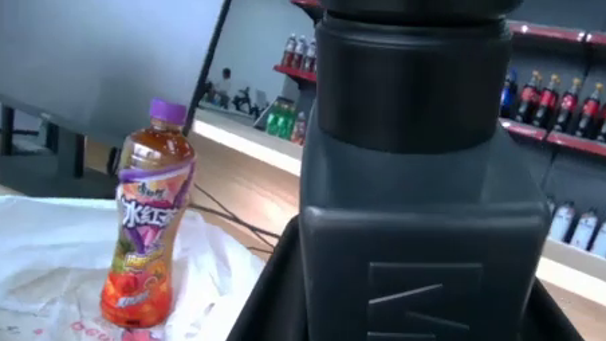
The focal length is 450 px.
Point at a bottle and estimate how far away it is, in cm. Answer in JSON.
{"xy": [158, 153], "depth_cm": 39.6}
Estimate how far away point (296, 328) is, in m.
0.085
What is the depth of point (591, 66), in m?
1.794
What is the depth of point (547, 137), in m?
1.787
